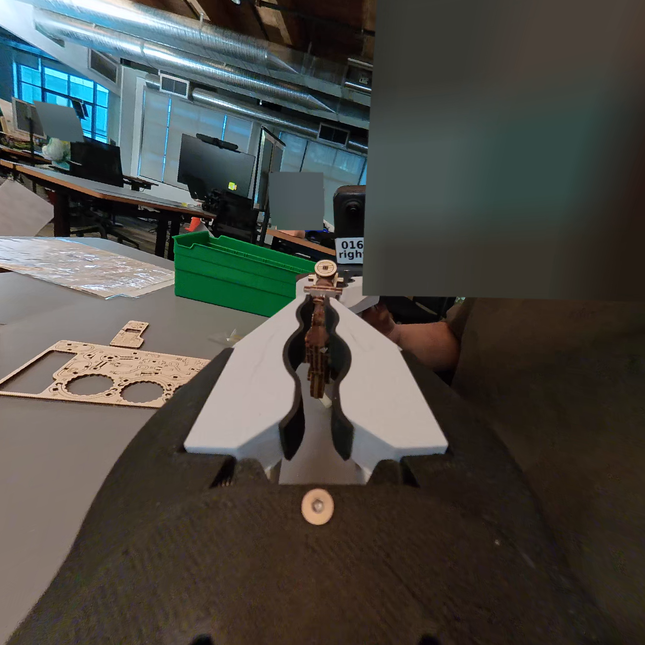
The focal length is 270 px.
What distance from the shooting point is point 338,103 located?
446.0cm

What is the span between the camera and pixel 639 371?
0.161m

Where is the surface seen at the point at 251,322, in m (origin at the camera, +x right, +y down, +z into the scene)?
(-0.124, 0.000, 0.472)

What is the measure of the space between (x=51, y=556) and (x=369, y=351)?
0.611ft

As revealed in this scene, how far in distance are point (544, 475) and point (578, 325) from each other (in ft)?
0.367

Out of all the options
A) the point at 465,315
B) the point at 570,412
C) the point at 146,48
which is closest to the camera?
the point at 570,412

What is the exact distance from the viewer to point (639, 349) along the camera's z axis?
0.165 metres

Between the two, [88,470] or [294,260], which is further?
[294,260]

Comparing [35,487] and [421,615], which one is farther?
[35,487]

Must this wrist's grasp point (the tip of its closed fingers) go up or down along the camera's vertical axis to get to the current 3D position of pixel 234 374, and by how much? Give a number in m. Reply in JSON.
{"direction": "down", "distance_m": 0.031}

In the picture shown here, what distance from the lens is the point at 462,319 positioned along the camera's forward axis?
0.409 metres

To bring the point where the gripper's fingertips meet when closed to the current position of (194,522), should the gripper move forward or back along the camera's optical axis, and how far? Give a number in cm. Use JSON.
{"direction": "back", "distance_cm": 10.5}

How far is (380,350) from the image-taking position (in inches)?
3.71

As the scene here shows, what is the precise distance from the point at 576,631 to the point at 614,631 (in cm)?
17.1

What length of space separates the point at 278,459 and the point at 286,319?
0.177 feet

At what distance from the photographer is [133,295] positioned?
1.416ft

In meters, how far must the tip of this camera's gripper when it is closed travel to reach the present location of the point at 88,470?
0.187

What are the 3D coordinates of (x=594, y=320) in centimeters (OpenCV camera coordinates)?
(19.4, -0.1, 19.3)

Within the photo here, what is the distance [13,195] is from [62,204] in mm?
277

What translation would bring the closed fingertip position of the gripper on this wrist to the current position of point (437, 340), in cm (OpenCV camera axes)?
(16.9, 4.1, 24.4)

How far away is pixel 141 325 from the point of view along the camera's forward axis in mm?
352

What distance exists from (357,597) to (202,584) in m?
0.023

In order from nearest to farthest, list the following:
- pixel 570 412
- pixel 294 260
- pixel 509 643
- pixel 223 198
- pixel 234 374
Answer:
1. pixel 509 643
2. pixel 234 374
3. pixel 570 412
4. pixel 294 260
5. pixel 223 198

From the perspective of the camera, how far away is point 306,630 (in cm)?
3.8

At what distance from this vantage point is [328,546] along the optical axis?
0.149ft

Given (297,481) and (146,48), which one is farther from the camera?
(146,48)

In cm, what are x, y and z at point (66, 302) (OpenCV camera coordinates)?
(-33.5, -2.6, 35.4)
